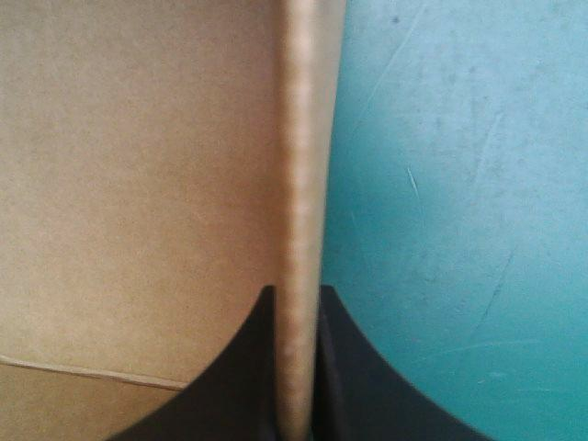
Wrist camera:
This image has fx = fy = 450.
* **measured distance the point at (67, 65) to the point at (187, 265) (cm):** 9
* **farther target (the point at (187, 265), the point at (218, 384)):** point at (187, 265)
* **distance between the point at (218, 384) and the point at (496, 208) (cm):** 13
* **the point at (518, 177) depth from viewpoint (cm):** 17
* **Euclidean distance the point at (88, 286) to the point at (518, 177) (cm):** 17
